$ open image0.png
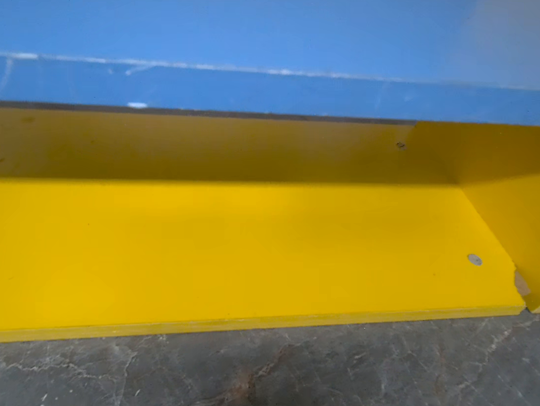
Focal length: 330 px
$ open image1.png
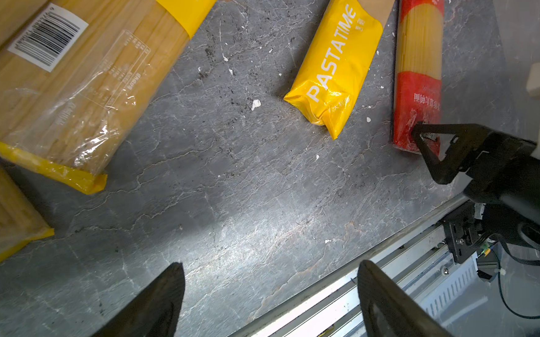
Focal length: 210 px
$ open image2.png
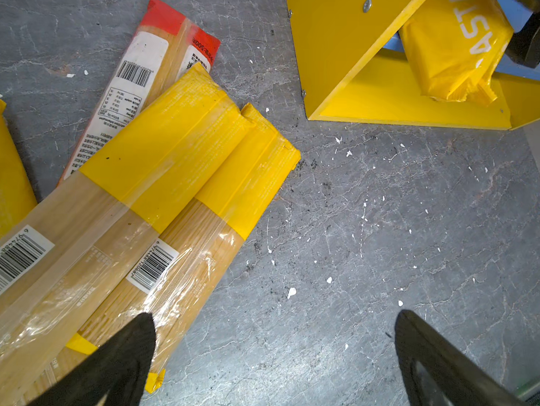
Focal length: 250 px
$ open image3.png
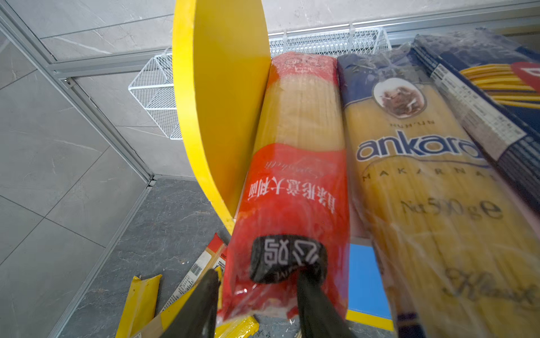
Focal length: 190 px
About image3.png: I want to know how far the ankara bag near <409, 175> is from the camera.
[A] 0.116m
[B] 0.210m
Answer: A
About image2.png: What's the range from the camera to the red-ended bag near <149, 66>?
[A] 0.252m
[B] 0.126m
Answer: A
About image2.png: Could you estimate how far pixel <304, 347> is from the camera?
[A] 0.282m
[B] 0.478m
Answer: A
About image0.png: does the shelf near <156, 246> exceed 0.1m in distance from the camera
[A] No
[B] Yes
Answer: B
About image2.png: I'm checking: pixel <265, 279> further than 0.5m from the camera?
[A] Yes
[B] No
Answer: B
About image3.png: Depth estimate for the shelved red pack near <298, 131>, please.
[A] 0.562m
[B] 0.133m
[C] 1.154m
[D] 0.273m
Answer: B
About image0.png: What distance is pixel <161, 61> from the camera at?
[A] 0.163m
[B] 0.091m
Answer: B
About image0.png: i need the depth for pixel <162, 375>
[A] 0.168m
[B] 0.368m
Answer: A
